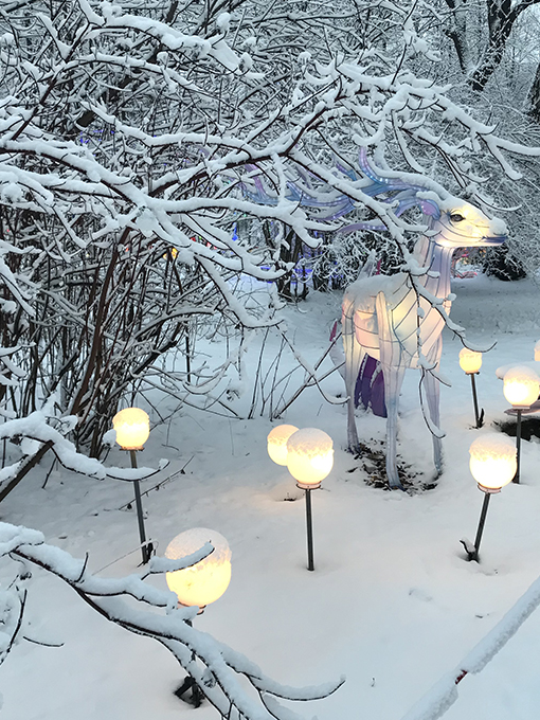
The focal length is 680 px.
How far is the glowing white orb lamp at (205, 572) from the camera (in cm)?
263.5
